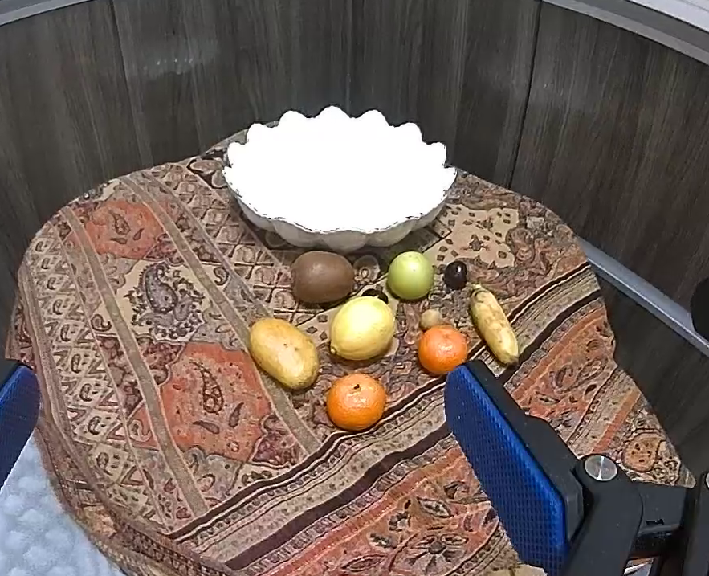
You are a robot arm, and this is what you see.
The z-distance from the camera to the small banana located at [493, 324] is 47.0 centimeters.
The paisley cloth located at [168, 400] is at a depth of 40.0 centimeters.
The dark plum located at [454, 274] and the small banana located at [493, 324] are 8.2 centimeters apart.
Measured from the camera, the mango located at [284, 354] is 41.8 centimeters away.
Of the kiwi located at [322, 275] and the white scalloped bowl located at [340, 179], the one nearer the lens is the kiwi.
